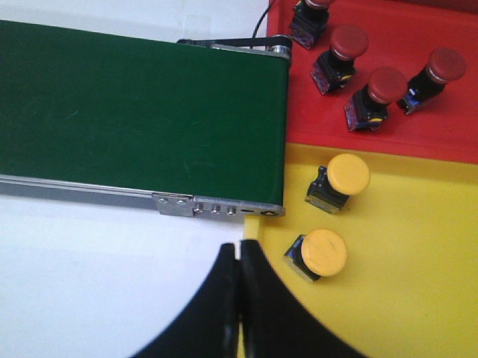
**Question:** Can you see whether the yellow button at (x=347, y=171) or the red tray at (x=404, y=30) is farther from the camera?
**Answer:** The red tray, I'd say.

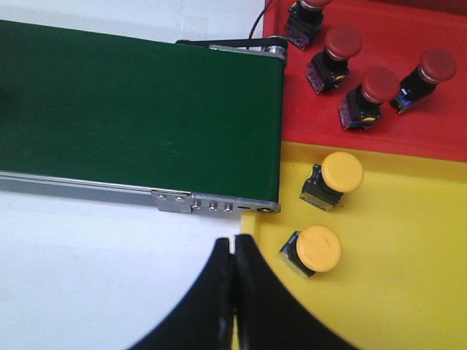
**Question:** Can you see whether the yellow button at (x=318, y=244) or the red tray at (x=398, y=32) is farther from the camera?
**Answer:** The red tray, I'd say.

